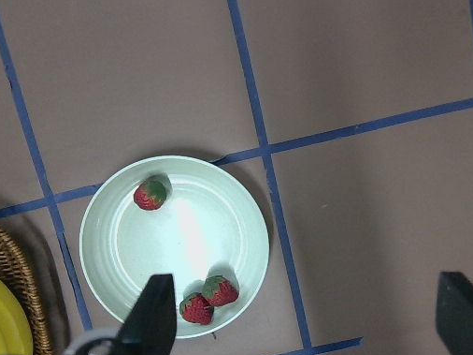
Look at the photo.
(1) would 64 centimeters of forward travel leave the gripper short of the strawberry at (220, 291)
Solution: No
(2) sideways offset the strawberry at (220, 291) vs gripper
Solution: 7.4 centimeters to the left
